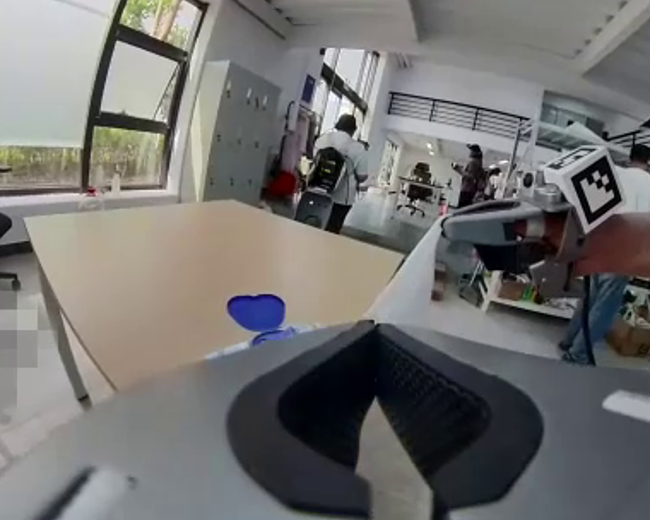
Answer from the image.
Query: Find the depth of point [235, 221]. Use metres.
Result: 1.144
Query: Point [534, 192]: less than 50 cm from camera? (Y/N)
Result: Y
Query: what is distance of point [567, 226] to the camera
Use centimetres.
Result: 18.4
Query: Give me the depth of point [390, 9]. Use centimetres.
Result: 197.3
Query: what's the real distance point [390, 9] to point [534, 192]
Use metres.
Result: 3.279
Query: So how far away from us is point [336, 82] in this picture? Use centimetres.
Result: 414.0
